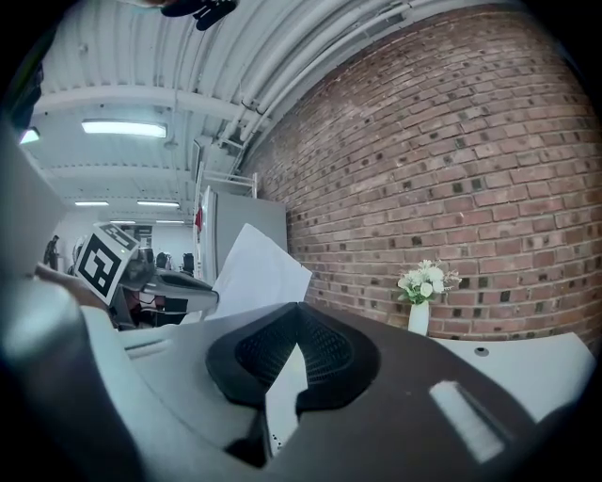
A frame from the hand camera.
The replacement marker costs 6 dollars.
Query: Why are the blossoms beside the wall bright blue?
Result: The blossoms are not blue; they are white.
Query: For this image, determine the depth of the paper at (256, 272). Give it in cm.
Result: 23.2 centimeters
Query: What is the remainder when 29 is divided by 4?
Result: The remainder is 1.
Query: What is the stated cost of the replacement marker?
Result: The replacement marker costs 6 dollars.
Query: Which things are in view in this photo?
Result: A brick wall, a vase of flowers, ceiling lights, pipes, a white sheet, a black-and-white square marker and a dark table surface are in view.
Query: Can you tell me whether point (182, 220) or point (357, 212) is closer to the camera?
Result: point (357, 212)
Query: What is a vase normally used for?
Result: Holding and displaying flowers.
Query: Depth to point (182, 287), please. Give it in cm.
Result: 16.2 centimeters
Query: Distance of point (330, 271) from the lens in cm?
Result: 81.8 centimeters
